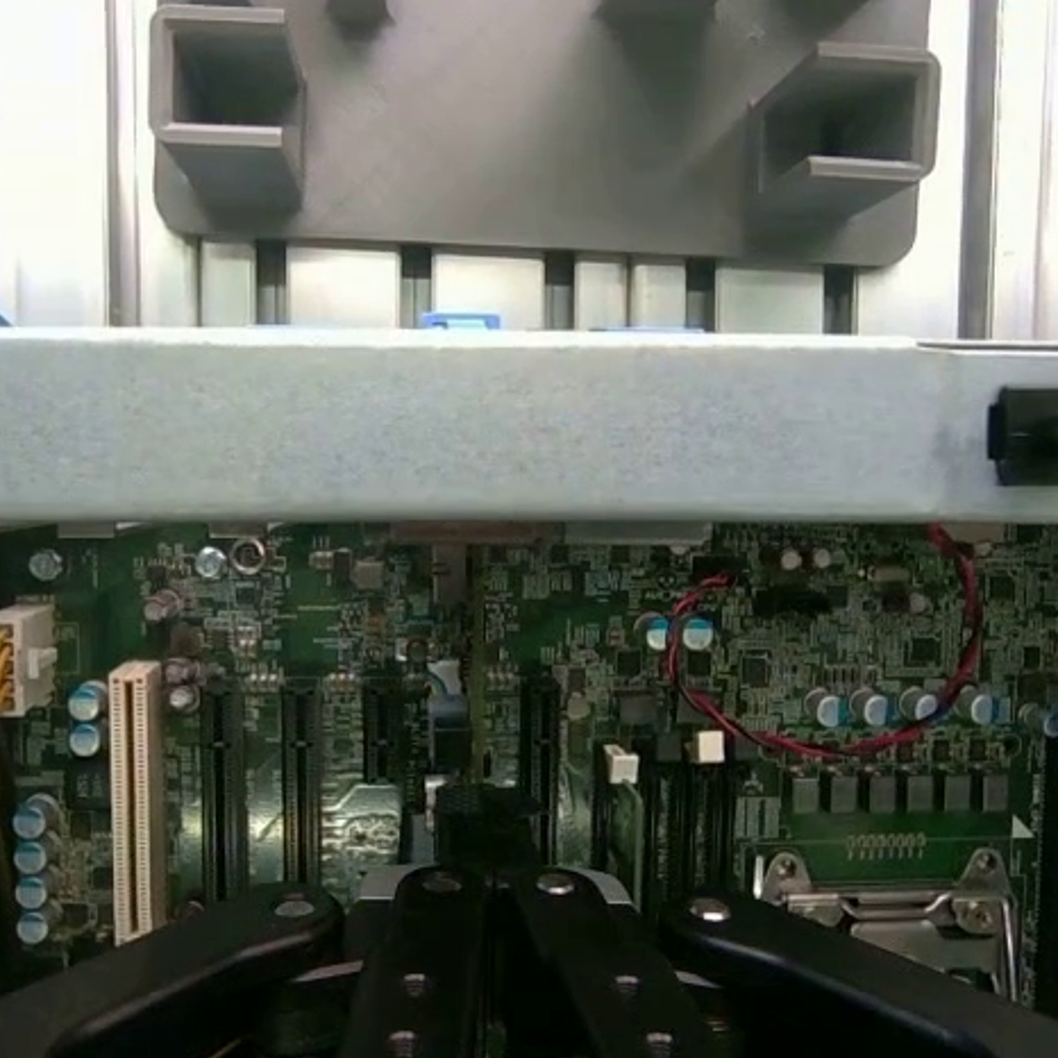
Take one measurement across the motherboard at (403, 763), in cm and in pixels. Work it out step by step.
Actual size ≈ 27.4 cm
Opposite edges: (14, 763), (1045, 763)
Size in the image = 1045 - 14 = 1031 px
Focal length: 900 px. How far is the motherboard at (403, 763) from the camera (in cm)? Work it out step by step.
Distance = focal length · actual size / size in the image = 900 · 27.4 / 1031 = 23.9 cm
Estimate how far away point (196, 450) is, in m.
0.077
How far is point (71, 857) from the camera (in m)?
0.228
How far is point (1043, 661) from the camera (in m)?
0.239
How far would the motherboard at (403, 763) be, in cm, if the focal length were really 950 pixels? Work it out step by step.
Distance = focal length · actual size / size in the image = 950 · 27.4 / 1031 = 25.2 cm
